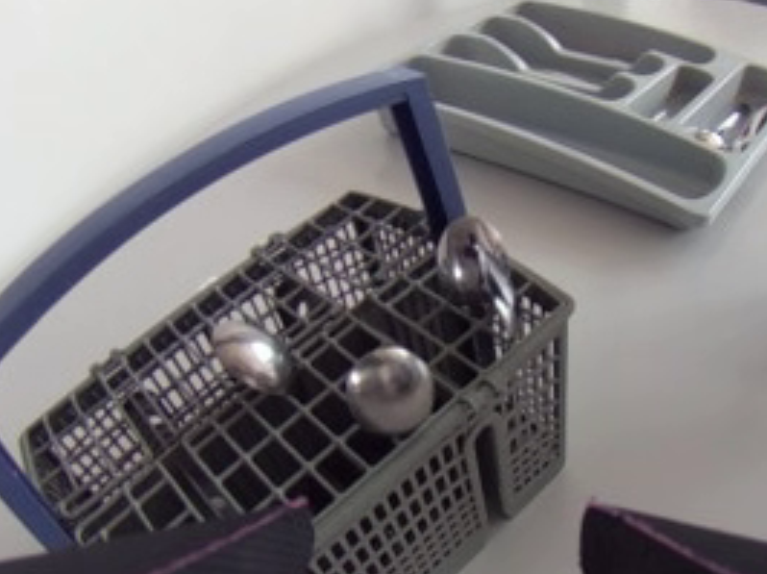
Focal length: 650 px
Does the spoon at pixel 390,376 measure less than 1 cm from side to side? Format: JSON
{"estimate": false}
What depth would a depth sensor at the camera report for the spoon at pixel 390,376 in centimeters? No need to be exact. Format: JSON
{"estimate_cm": 20}
